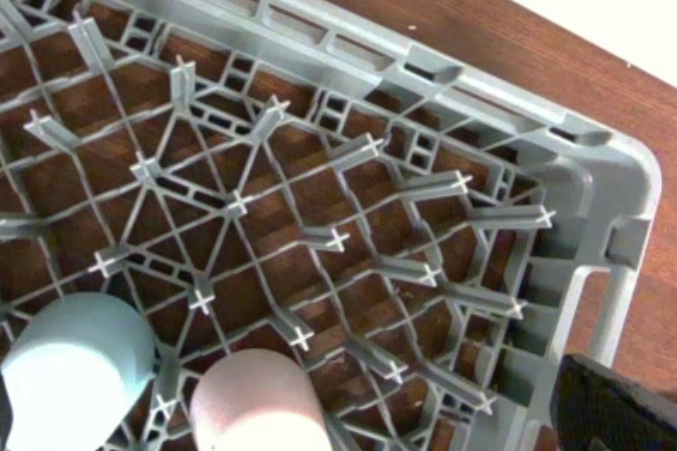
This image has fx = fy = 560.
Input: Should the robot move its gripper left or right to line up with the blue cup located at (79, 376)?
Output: Left
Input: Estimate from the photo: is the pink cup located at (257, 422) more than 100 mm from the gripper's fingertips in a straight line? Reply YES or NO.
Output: YES
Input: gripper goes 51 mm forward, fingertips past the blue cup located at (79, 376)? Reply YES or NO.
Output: NO
